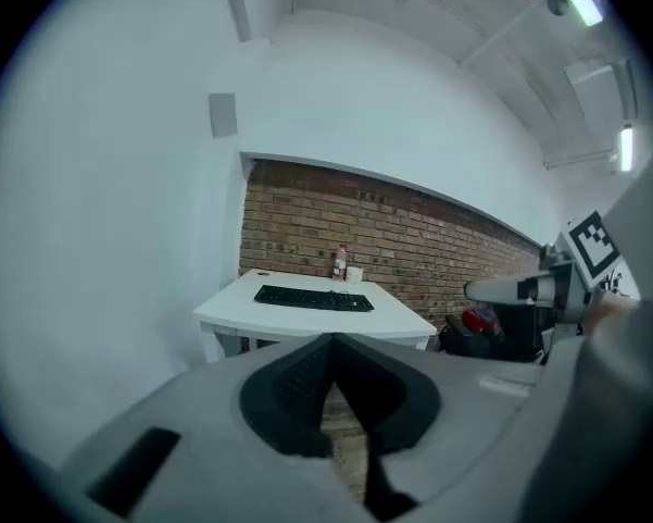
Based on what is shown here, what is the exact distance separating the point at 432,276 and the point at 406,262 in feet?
0.94

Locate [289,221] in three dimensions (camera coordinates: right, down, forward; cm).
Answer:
(-22.1, -24.1, 95.4)

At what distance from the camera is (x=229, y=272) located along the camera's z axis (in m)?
0.86

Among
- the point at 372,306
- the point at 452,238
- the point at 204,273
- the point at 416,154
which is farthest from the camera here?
the point at 452,238

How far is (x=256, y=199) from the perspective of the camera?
0.91m

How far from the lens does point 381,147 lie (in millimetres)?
795

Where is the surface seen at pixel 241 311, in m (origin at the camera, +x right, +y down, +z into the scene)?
(-0.259, 0.154, 0.463)

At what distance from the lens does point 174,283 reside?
22.32 inches

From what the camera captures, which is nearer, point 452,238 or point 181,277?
point 181,277

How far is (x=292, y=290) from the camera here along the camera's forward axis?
2.105 feet

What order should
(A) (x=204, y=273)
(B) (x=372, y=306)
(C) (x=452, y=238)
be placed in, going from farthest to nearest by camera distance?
(C) (x=452, y=238) → (A) (x=204, y=273) → (B) (x=372, y=306)

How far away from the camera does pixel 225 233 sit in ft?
2.50

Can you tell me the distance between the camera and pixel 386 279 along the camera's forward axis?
1091mm

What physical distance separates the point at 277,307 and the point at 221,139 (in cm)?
87.1

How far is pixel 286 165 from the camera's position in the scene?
896 millimetres

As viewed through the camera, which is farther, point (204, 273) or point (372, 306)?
point (204, 273)

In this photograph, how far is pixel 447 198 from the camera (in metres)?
0.96

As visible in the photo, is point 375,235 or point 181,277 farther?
point 375,235

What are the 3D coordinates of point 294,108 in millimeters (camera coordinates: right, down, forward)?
(-176, -844, 695)

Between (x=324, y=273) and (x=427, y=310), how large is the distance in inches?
35.79

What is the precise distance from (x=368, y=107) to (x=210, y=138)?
0.90m

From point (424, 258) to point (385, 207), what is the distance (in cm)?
48.4

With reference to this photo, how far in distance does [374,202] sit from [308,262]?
1.875ft
